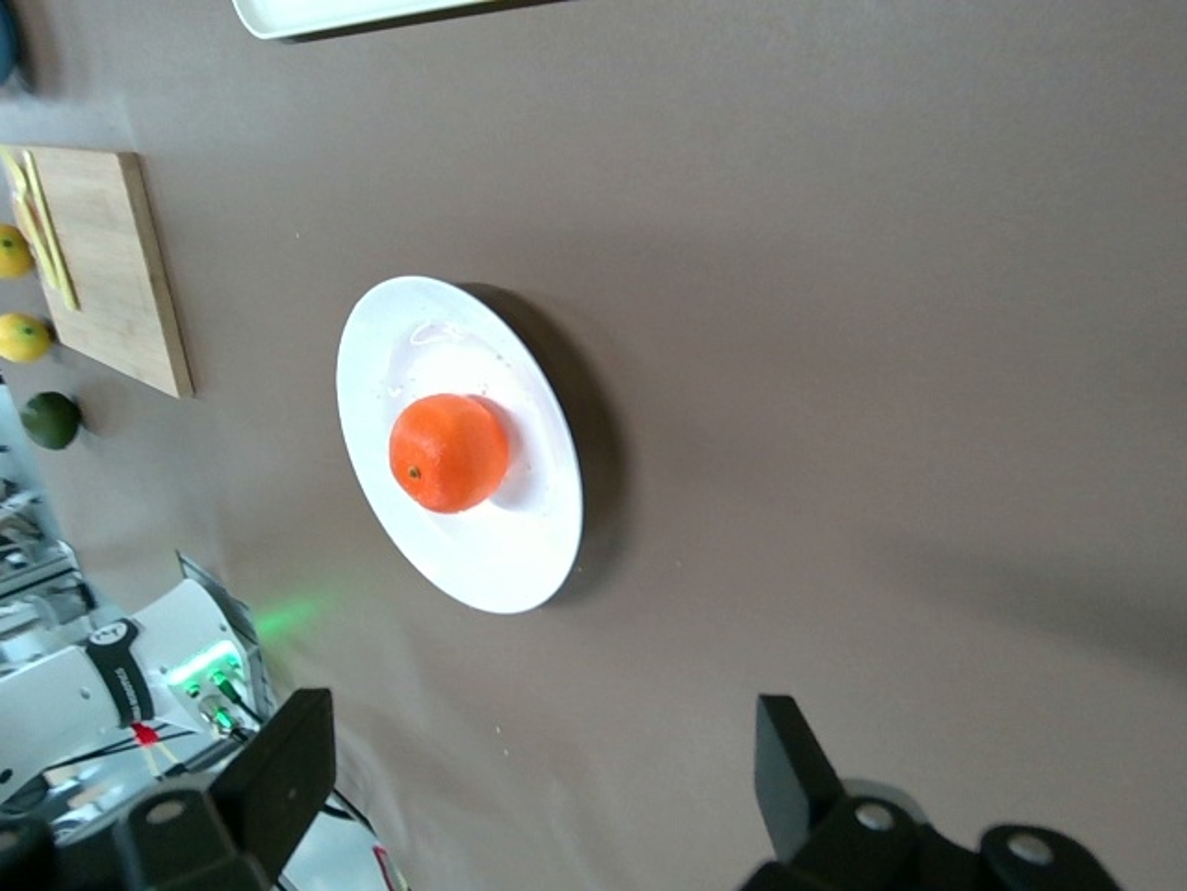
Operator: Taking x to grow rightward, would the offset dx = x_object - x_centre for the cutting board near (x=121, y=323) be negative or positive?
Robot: negative
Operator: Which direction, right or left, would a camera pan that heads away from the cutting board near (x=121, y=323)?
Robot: right
